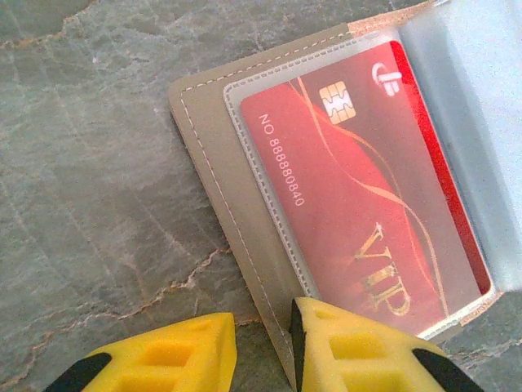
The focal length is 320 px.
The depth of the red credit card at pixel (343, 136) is 9.3 cm.
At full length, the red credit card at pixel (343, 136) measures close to 8.5 cm.
